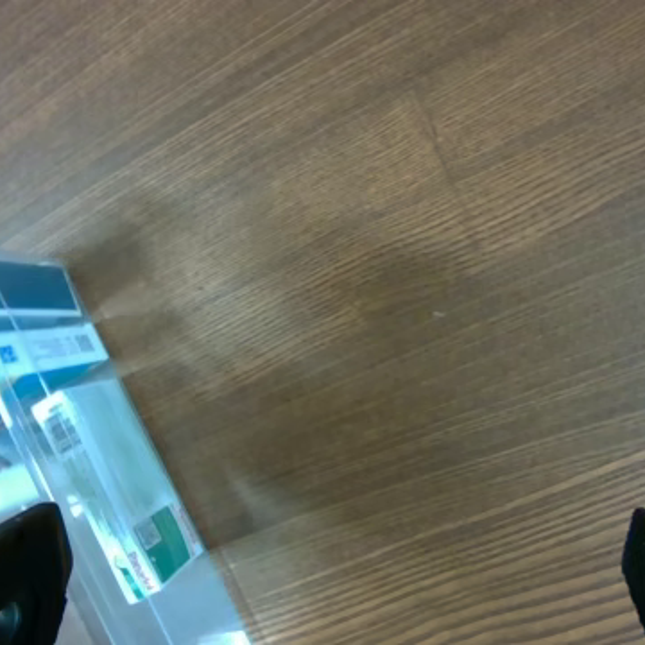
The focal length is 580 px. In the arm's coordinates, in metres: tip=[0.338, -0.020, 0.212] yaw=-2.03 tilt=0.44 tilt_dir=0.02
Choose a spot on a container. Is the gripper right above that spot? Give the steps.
Container: pixel (54, 445)
Where the gripper would land: (452, 368)
Gap right in the picture ≈ -0.201 m
Gap up in the picture ≈ -0.039 m
Picture right, in the arm's axes = (cos(yaw), sin(yaw)) = (cos(-2.03), sin(-2.03)) = (-0.443, -0.896)
Picture up, in the arm's axes = (-sin(yaw), cos(yaw)) = (0.896, -0.443)
Move = gap right * picture right + gap up * picture up = -0.201 * (-0.443, -0.896) + (-0.039) * (0.896, -0.443) = (0.054, 0.197) m
New position = tip + move = (0.338, -0.020) + (0.054, 0.197) = (0.392, 0.177) m
Length of the move = sqrt(0.054^2 + 0.197^2) = 0.204 m
Lined up (within 0.02 m)? 0.204 >= 0.02, so no
